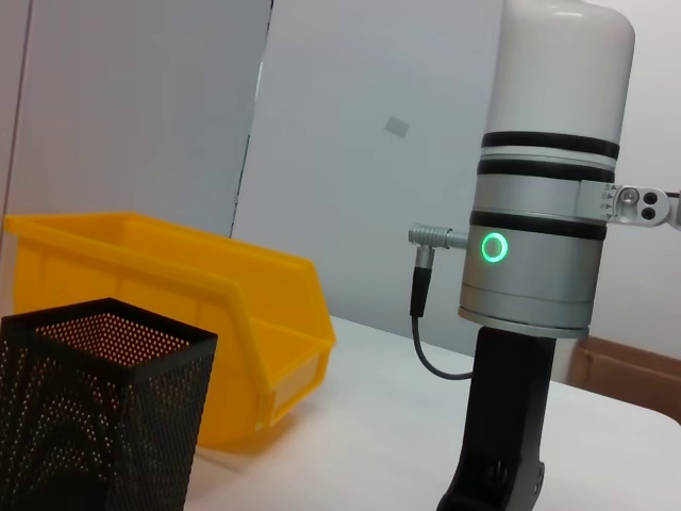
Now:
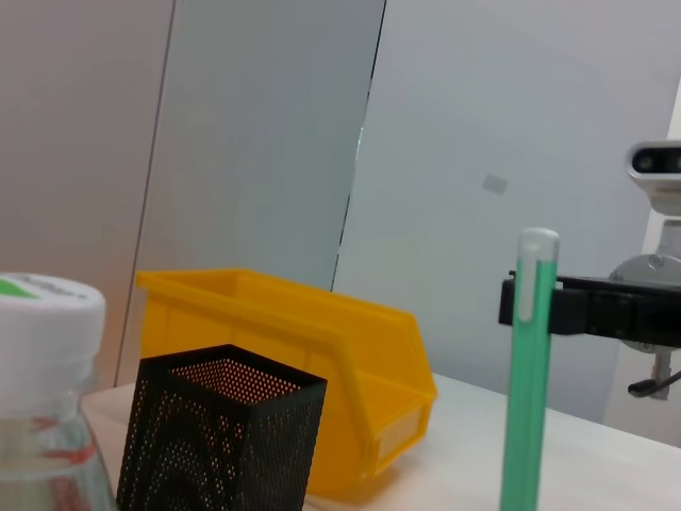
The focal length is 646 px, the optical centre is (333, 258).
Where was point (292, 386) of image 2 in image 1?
[179, 342]
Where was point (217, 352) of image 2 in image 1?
[96, 307]
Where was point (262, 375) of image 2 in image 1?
[147, 330]
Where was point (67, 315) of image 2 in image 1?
out of view
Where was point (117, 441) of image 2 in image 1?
out of view
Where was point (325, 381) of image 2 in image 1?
[215, 336]
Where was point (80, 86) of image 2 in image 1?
out of view
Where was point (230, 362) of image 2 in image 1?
[111, 317]
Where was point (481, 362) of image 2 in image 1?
[380, 305]
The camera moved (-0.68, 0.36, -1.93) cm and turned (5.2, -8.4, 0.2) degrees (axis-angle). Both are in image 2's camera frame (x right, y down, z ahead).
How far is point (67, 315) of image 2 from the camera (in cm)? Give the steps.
In image 1: out of view, so can't triangulate
Estimated depth: about 12.8 cm
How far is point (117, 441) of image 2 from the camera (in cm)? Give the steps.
In image 1: out of view, so can't triangulate
Estimated depth: about 49.2 cm
